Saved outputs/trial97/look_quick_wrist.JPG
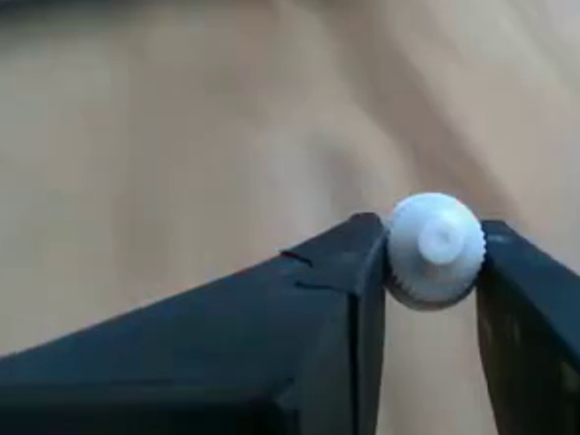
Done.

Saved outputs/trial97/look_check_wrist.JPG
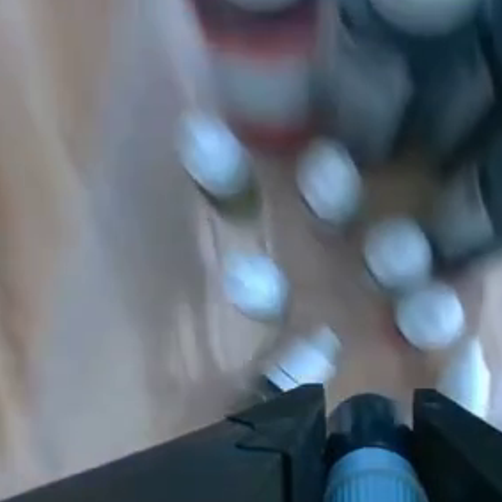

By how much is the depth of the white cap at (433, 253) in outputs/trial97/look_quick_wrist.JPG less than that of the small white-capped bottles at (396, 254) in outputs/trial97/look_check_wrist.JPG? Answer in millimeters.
74
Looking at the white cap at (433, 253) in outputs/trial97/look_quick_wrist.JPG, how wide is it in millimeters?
14
